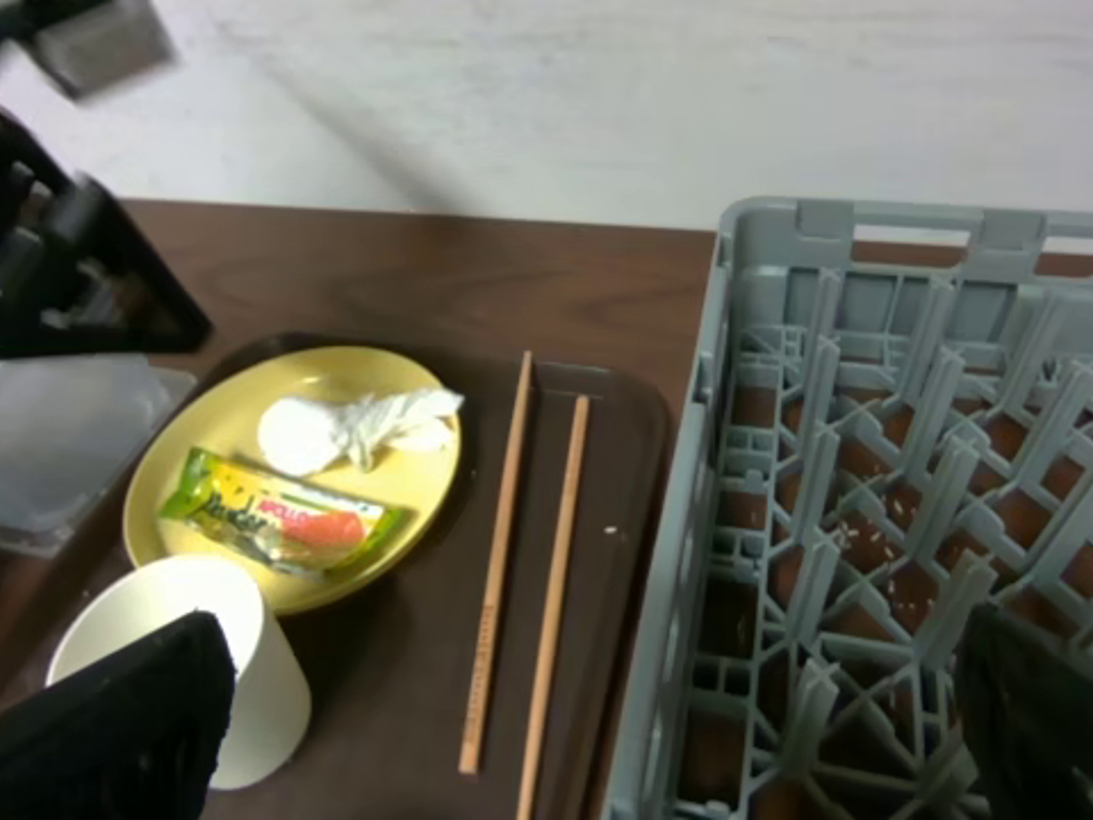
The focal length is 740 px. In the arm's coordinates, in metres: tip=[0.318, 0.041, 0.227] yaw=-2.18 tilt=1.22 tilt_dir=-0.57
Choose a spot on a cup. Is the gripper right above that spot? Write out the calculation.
Cup: pixel (183, 584)
Going straight down, the gripper lands: below the picture
Gap right in the picture ≈ -0.176 m
Gap up in the picture ≈ 0.114 m
Picture right, in the arm's axes = (cos(yaw), sin(yaw)) = (cos(-2.18), sin(-2.18)) = (-0.572, -0.820)
Picture up, in the arm's axes = (-sin(yaw), cos(yaw)) = (0.820, -0.572)
Move = gap right × picture right + gap up × picture up = -0.176 × (-0.572, -0.820) + 0.114 × (0.820, -0.572) = (0.194, 0.079) m
Target = tip + move = (0.318, 0.041) + (0.194, 0.079) = (0.512, 0.120) m
Distance to move = √(0.194² + 0.079²) = 0.209 m
Lined up (within 0.02 m)? 0.209 ≥ 0.02, so no
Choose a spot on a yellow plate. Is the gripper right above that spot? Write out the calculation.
Yellow plate: pixel (335, 374)
Going straight down, the gripper lands: below the picture
Gap right in the picture ≈ -0.178 m
Gap up in the picture ≈ 0.301 m
Picture right, in the arm's axes = (cos(yaw), sin(yaw)) = (cos(-2.18), sin(-2.18)) = (-0.572, -0.820)
Picture up, in the arm's axes = (-sin(yaw), cos(yaw)) = (0.820, -0.572)
Move = gap right × picture right + gap up × picture up = -0.178 × (-0.572, -0.820) + 0.301 × (0.820, -0.572) = (0.349, -0.026) m
Target = tip + move = (0.318, 0.041) + (0.349, -0.026) = (0.667, 0.015) m
Distance to move = √(0.349² + (-0.026)²) = 0.350 m
Lined up (within 0.02 m)? 0.350 ≥ 0.02, so no
